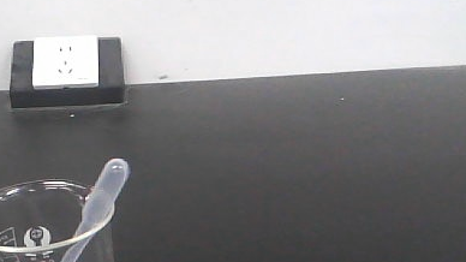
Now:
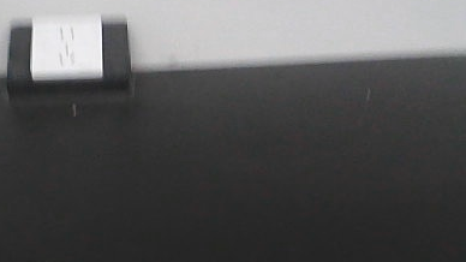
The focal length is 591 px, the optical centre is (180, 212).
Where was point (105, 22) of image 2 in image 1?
[100, 37]
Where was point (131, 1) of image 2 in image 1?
[124, 21]
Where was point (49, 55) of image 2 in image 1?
[49, 69]
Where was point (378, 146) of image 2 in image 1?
[352, 135]
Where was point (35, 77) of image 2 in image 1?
[36, 87]
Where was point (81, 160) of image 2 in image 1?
[78, 150]
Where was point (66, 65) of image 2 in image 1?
[65, 77]
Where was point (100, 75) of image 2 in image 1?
[96, 84]
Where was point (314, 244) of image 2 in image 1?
[292, 206]
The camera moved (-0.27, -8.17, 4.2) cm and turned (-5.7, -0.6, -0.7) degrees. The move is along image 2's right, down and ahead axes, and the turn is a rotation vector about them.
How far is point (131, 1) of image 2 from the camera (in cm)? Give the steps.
In image 1: (124, 21)
Lens distortion: small
Corrected for the turn = (124, 21) rotated by (5.7, 0.6, 0.7) degrees = (131, -47)
Disparity in y = -47 - 1 = -48 px
Pixels from centre = -47 - 212 = -259 px
Depth = (focal length · move down - pixels from centre · move ahead) / disparity = (591 · (-8.17) - (-259) · 4.2) / (-48) = (-4828.47 - (-1087.8)) / (-48) = -3740.67 / (-48) = 77.9 cm
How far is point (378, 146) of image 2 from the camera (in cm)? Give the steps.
In image 1: (352, 135)
Lens distortion: small
Corrected for the turn = (352, 135) rotated by (5.7, 0.6, 0.7) degrees = (363, 76)
Disparity in y = 76 - 146 = -70 px
Pixels from centre = 76 - 212 = -136 px
Depth = (focal length · move down - pixels from centre · move ahead) / disparity = (591 · (-8.17) - (-136) · 4.2) / (-70) = (-4828.47 - (-571.2)) / (-70) = -4257.27 / (-70) = 60.8 cm
